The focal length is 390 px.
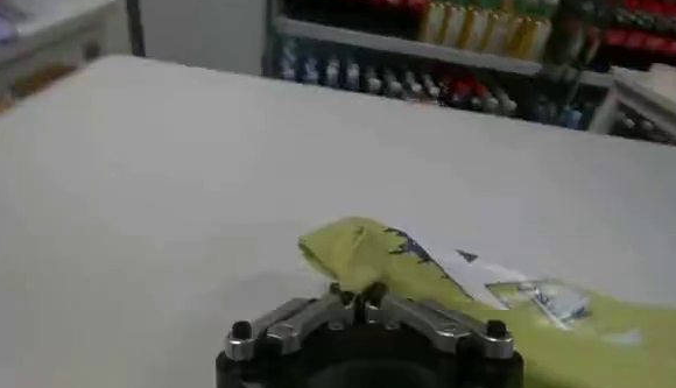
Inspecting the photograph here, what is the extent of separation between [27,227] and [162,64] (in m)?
0.359

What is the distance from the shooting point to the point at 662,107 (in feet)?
3.269

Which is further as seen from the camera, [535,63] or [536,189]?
[535,63]

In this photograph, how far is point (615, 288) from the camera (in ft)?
1.101

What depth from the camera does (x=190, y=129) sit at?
0.427m

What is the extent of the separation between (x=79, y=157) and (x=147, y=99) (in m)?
0.143

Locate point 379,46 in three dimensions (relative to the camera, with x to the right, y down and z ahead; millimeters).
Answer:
(132, -473, 1231)

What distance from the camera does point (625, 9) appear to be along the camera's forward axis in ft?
4.062

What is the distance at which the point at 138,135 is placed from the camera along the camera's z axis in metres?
0.398

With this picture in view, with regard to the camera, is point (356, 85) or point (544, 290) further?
point (356, 85)

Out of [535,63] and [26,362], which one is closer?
[26,362]

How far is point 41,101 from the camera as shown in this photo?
0.421 metres

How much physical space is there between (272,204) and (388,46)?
1027 mm

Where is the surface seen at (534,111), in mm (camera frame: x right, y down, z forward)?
(678, -286, 1331)

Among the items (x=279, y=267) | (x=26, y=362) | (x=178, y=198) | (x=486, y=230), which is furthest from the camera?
(x=486, y=230)

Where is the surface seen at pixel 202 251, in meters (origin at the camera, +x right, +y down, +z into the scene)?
(-0.102, 0.043, 0.287)

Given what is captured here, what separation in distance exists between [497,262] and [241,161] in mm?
262

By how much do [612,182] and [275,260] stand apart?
18.34 inches

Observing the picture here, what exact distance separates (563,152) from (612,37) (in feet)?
3.349

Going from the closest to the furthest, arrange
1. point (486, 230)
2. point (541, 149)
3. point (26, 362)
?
point (26, 362)
point (486, 230)
point (541, 149)

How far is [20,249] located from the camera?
0.845ft

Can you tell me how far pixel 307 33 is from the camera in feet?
3.938

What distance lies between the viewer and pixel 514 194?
437 millimetres
